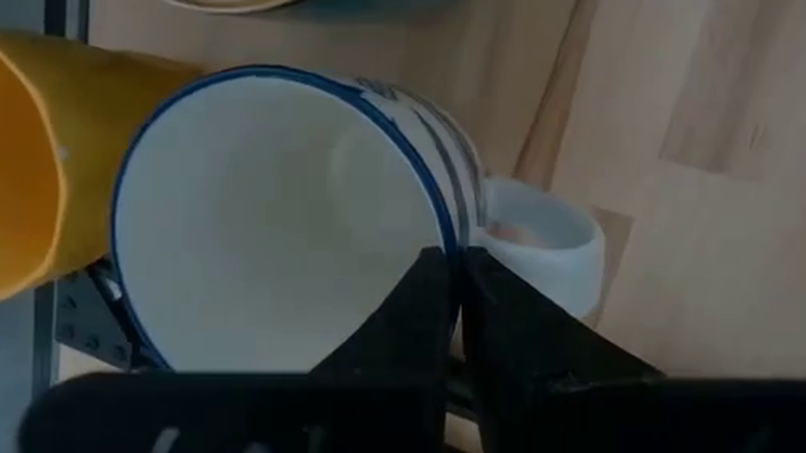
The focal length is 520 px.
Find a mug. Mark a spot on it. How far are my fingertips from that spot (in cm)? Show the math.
Where the fingertips would meet: pixel (462, 278), depth ≈ 11.0 cm
Mug: pixel (15, 122), depth ≈ 19.4 cm
Ahead = object depth - fingertip depth = 19.4 - 11.0 = 8.4 cm
Right of the fingertips ≈ -16.0 cm
Down from the fingertips ≈ -4.3 cm
Straight-line distance = √(ahead² + right² + down²) = √(8.4² + (-16.0)² + (-4.3)²) = 18.6 cm
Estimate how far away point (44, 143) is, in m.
0.204
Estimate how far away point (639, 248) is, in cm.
24.4
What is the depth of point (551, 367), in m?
0.061
